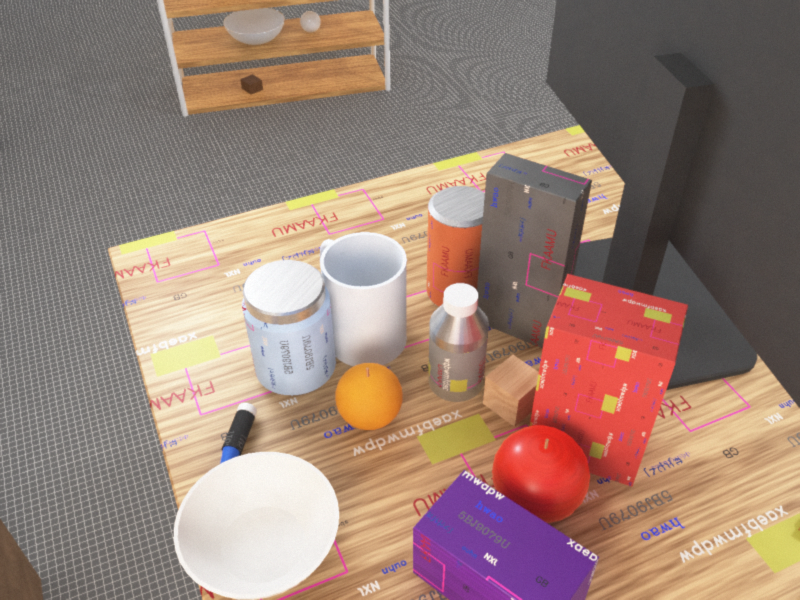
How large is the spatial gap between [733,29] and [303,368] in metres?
0.454

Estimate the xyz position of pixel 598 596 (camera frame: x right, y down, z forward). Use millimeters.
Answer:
(154, 231, 617)

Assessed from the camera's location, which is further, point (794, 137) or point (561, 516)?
point (561, 516)

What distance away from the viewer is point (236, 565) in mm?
634

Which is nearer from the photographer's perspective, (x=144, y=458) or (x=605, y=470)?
(x=605, y=470)

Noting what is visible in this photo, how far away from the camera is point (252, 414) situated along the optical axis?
0.731 metres

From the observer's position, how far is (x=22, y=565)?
119.9 cm

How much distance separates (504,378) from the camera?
72.6cm

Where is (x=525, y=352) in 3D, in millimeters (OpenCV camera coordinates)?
(127, 53, 802)

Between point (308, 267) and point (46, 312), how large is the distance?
1215 mm

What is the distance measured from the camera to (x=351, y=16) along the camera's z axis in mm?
2421

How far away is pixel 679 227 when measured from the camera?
72.3 centimetres

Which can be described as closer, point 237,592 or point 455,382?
point 237,592

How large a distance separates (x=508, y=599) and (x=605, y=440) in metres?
0.173

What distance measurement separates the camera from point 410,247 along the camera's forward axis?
0.923 m

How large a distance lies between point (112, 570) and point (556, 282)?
3.105 feet

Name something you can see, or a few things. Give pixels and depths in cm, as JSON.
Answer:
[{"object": "jar", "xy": [289, 327], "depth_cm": 69.8}, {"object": "cube", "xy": [511, 390], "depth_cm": 71.6}]

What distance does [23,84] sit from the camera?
2.462 meters
